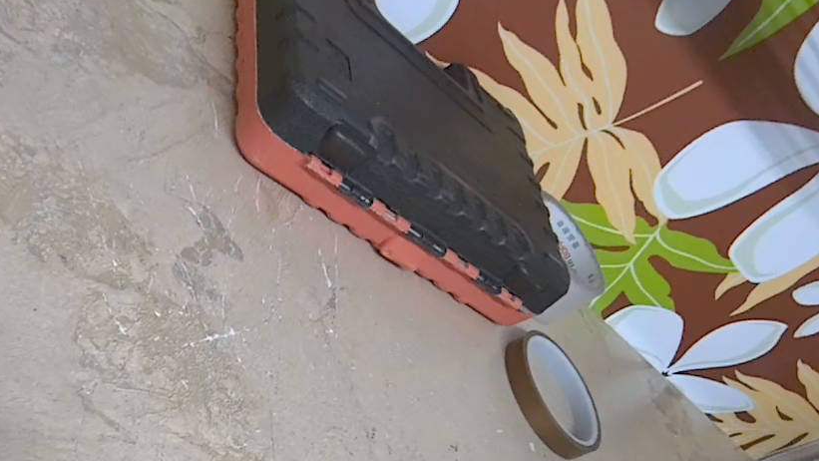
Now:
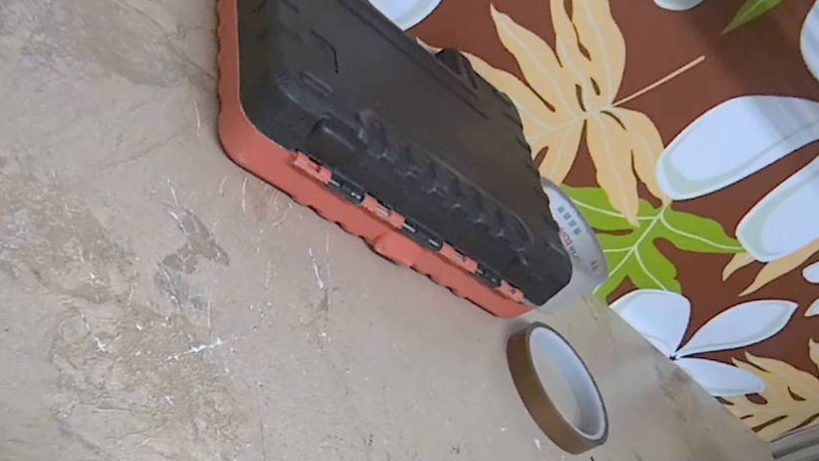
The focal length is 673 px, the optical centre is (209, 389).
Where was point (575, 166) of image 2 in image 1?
[575, 182]
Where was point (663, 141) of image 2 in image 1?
[661, 161]
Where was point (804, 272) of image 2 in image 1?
[794, 294]
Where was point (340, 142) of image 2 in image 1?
[352, 147]
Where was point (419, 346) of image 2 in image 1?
[421, 348]
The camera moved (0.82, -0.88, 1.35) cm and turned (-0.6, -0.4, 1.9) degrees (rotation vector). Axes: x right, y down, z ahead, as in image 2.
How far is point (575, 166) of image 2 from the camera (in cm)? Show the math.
Match in image 1: (575, 182)
Lens distortion: small, but non-square pixels can throw off triangulation
Estimated depth ≈ 59.1 cm
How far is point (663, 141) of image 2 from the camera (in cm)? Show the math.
Match in image 1: (661, 161)
Lens distortion: small, but non-square pixels can throw off triangulation
Estimated depth ≈ 56.3 cm
